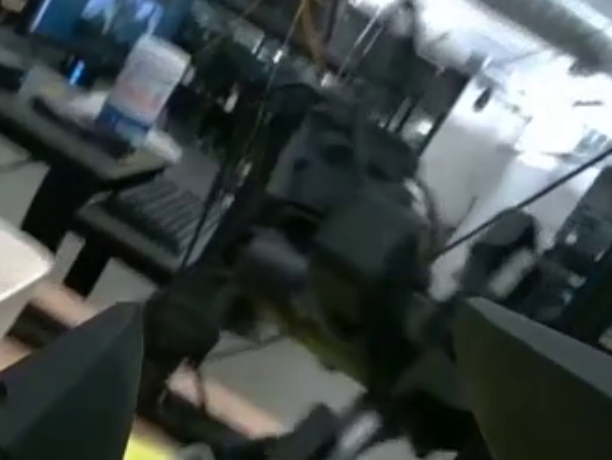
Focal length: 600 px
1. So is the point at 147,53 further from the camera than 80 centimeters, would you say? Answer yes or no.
Yes.
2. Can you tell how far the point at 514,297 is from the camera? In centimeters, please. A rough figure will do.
34 centimeters.
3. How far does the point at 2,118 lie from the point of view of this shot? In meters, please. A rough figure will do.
0.98 meters.
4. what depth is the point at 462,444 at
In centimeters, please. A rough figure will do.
29 centimeters.
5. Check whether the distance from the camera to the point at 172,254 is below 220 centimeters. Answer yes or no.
Yes.
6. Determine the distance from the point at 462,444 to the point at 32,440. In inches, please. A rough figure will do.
10 inches.
